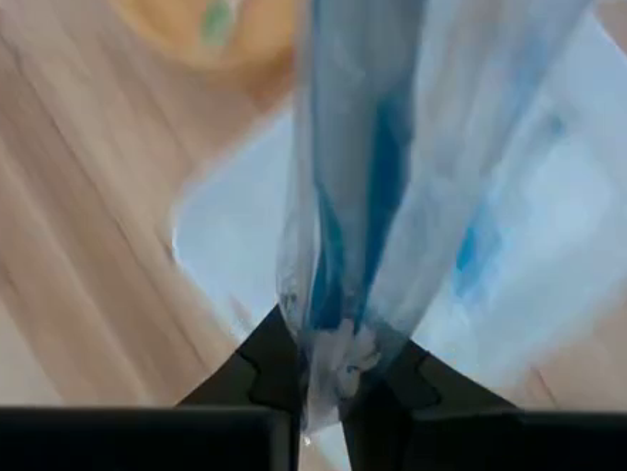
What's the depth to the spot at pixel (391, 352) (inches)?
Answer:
3.0
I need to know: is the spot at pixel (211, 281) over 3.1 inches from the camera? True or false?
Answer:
true
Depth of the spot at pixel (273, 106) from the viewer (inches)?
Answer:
9.6
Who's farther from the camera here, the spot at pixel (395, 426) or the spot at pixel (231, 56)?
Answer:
spot at pixel (231, 56)
